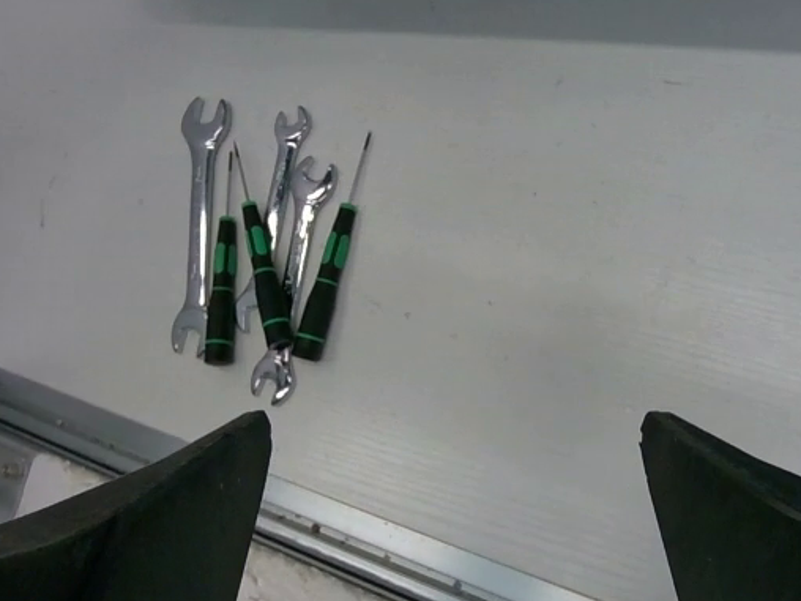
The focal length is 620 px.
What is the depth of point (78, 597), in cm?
7.6
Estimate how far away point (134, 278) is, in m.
0.429
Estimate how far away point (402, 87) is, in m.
0.383
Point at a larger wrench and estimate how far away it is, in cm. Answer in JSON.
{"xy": [311, 193], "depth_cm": 39.1}
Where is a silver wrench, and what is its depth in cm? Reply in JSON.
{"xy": [205, 138], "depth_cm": 42.4}
